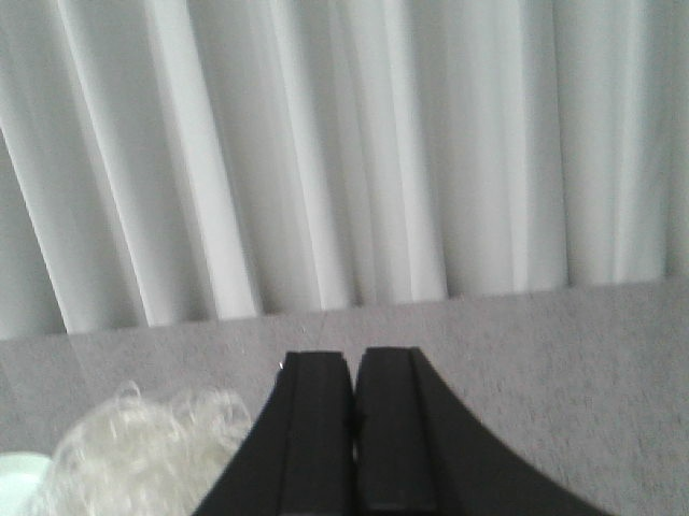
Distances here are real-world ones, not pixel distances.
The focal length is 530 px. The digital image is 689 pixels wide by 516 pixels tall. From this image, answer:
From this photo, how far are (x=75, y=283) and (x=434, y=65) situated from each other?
60.0 centimetres

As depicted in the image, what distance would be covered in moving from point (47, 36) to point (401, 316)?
1.916 feet

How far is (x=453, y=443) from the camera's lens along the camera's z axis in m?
0.07

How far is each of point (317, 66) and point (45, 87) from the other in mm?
369

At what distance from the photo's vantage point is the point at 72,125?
28.97 inches

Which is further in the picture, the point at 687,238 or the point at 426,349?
the point at 687,238

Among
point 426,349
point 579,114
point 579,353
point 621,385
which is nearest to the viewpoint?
point 621,385

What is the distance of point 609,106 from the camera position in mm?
650

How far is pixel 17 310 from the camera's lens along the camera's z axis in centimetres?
83.6

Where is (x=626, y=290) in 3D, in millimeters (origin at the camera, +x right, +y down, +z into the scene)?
(357, 57, 670)

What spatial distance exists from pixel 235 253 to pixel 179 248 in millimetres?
95

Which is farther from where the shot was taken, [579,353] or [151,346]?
[151,346]

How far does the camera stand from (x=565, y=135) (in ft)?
2.22

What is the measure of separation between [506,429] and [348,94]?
1.435 ft

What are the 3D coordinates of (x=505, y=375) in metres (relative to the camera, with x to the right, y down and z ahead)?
(0.166, 0.131, 0.537)

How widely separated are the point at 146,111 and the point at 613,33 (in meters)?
0.59

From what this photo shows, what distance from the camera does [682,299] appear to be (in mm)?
628

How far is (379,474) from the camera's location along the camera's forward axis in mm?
75

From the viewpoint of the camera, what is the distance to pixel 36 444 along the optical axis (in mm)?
546

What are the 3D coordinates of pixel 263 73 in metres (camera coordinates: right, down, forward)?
(-0.100, -0.220, 0.681)

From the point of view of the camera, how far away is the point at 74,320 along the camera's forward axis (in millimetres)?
811

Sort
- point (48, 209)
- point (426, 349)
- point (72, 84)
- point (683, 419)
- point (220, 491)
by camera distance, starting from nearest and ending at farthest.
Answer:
point (220, 491), point (683, 419), point (426, 349), point (72, 84), point (48, 209)

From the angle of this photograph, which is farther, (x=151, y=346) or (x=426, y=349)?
(x=151, y=346)
